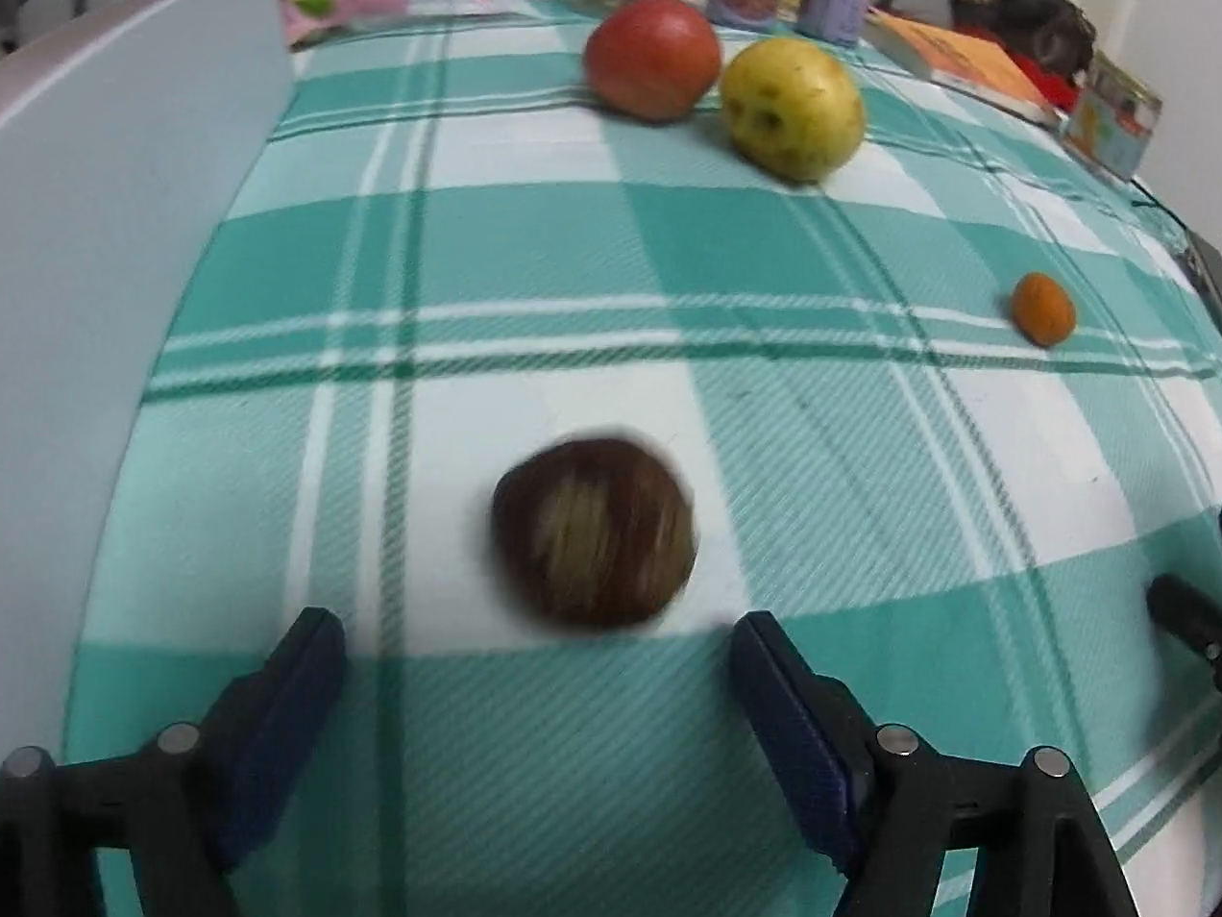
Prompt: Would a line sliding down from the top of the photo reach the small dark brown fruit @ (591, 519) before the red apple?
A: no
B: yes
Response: A

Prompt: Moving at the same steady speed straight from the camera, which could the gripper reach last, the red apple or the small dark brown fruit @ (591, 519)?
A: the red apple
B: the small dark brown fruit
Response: A

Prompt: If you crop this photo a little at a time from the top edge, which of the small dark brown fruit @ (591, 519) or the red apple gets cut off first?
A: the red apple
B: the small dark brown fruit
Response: A

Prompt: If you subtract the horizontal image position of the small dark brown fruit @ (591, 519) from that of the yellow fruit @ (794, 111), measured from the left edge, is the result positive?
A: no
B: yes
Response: B

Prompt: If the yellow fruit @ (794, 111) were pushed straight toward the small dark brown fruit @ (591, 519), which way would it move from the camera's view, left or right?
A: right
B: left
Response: B

